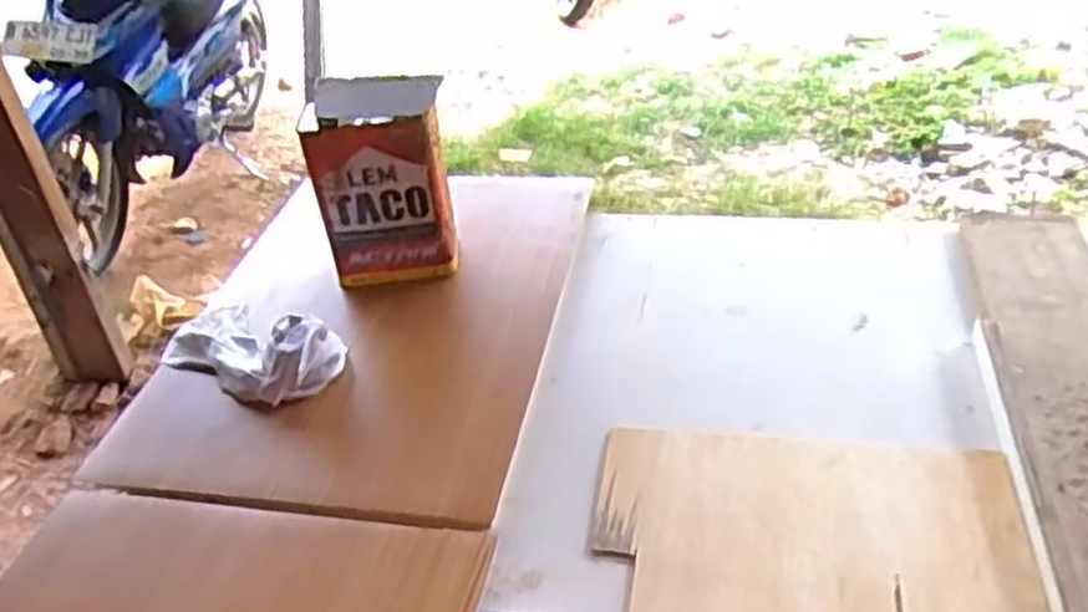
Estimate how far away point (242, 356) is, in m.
1.123
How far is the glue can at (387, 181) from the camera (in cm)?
124.5
